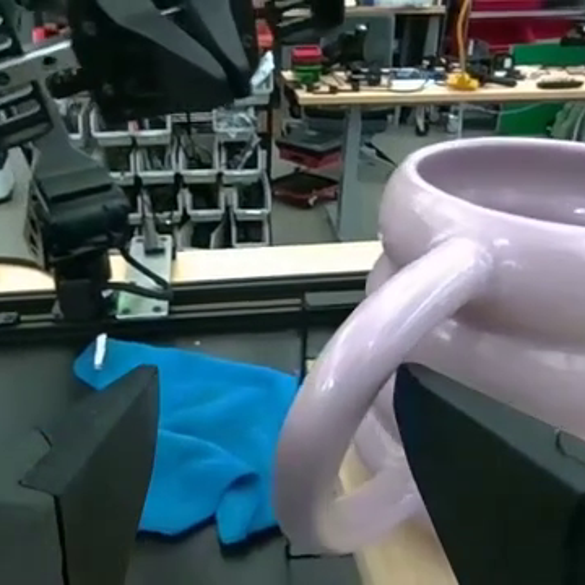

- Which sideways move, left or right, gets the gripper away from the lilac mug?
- Left
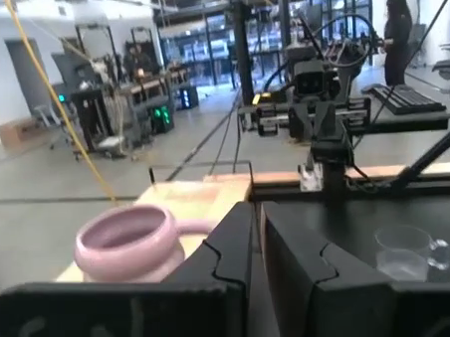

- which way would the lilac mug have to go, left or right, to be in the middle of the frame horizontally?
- Right
